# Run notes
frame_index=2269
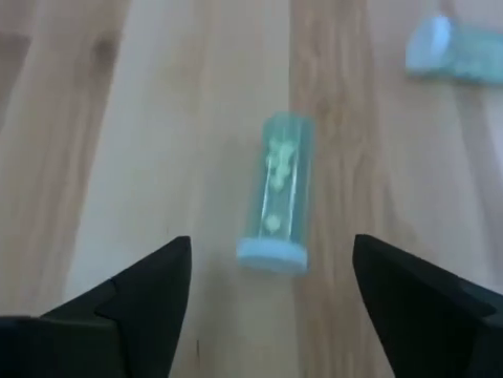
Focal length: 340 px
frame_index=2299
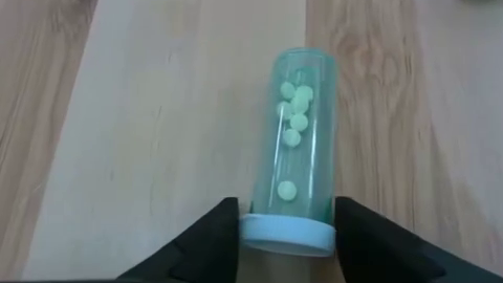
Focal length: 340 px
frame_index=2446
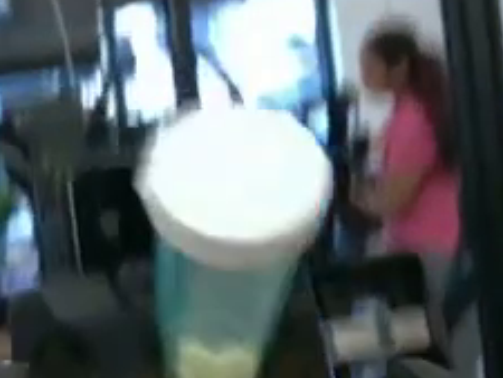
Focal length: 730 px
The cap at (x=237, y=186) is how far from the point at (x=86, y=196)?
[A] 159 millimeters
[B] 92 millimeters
A
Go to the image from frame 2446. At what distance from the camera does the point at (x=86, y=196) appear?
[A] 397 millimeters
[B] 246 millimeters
B
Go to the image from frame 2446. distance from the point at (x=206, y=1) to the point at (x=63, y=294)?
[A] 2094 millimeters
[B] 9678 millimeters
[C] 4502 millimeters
C
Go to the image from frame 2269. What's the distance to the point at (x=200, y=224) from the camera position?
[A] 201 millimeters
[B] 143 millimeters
B
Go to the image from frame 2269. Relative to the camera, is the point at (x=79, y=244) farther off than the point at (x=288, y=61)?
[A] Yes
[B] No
B
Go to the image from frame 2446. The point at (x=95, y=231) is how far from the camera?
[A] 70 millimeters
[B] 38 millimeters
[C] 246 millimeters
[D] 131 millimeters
C
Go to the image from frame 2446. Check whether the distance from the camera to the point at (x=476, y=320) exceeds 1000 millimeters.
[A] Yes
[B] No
B
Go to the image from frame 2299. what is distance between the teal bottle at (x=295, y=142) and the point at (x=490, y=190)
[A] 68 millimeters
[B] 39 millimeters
A
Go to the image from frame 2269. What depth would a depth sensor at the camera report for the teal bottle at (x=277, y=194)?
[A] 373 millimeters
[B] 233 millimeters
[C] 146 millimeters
C
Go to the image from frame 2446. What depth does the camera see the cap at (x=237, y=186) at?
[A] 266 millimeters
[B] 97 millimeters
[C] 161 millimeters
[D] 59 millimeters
B
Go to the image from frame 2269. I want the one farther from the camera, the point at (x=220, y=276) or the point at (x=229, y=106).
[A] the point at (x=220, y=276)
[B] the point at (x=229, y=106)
B
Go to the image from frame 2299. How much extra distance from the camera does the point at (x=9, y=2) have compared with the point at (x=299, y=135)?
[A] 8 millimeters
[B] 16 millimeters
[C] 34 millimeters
C
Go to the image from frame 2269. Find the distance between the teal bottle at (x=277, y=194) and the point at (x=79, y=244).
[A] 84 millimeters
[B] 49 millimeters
A
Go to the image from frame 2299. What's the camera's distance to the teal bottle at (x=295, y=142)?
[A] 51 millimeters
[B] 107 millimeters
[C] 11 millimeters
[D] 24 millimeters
B
